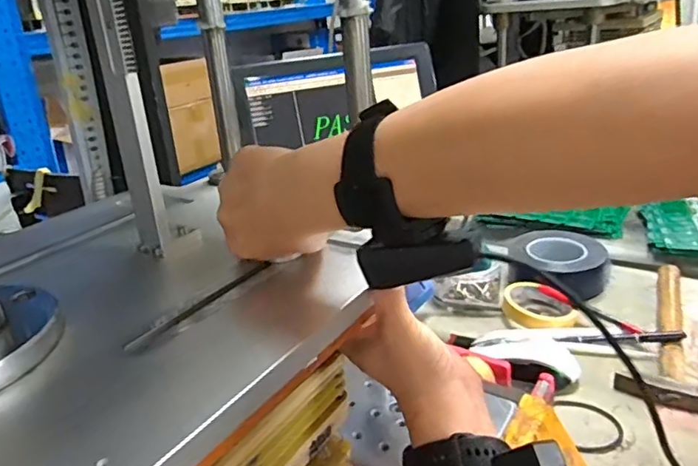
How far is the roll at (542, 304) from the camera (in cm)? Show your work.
Edge pixels: (502, 312), (579, 312)
Actual size ≈ 10.5 cm
Apparent size = 579 - 502 = 77 px
Focal length ≈ 560 px
Depth = focal length * actual size / apparent size = 560 * 10.5 / 77 = 76.4 cm
